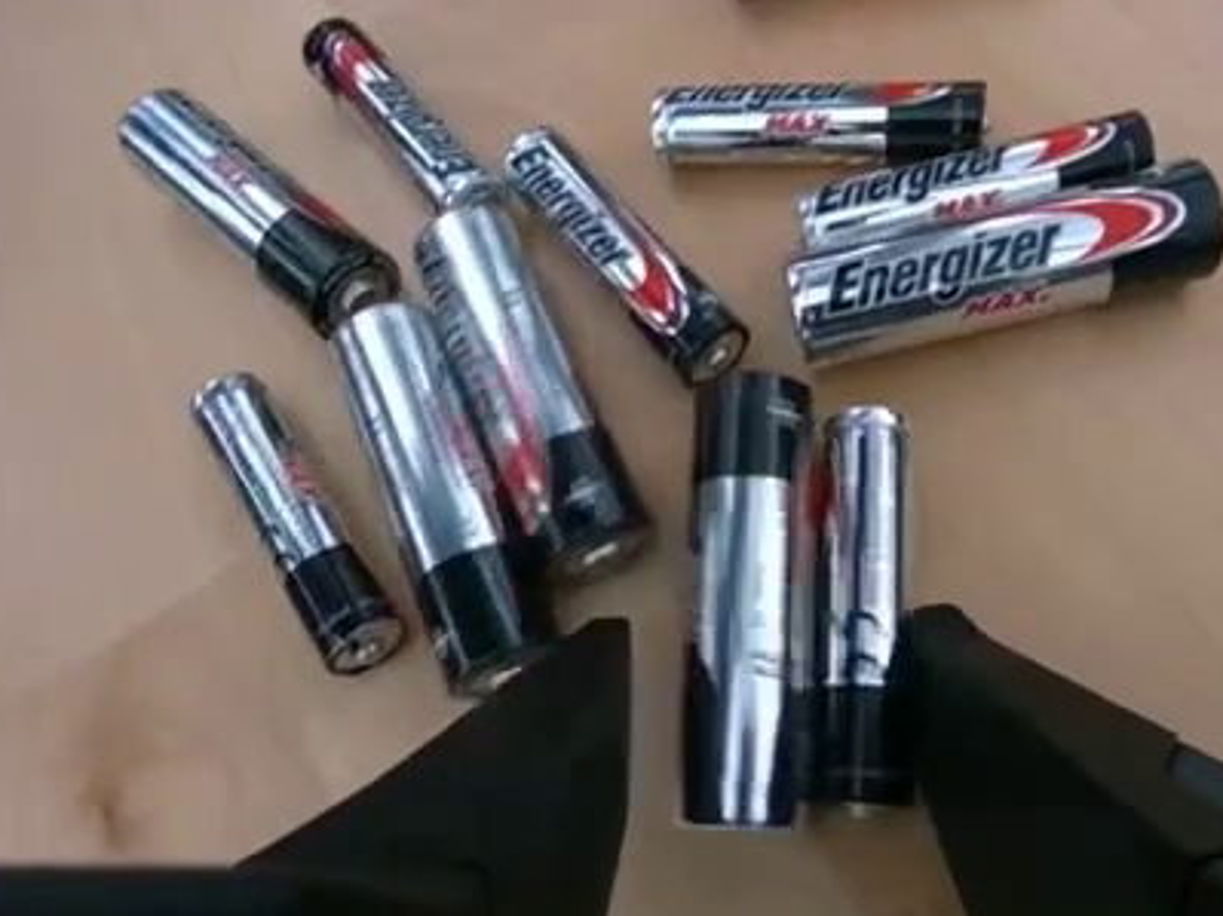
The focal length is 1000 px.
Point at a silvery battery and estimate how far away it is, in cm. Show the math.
Position in the image: (464, 549)
Edges: (390, 513), (488, 479)
Span in the image = sqrt((488 - 390)^2 + (513 - 479)^2) = 104 px
Actual span ≈ 1.2 cm
Distance from the camera = focal length * actual span / span in the image = 1000 * 1.2 / 104 = 11.5 cm
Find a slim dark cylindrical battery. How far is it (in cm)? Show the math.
Position in the image: (743, 718)
Edges: (741, 825), (750, 372)
Span in the image = sqrt((750 - 741)^2 + (825 - 372)^2) = 453 px
Actual span ≈ 4.8 cm
Distance from the camera = focal length * actual span / span in the image = 1000 * 4.8 / 453 = 10.6 cm
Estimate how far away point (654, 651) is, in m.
0.112
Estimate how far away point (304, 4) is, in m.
0.154
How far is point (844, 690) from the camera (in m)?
0.103
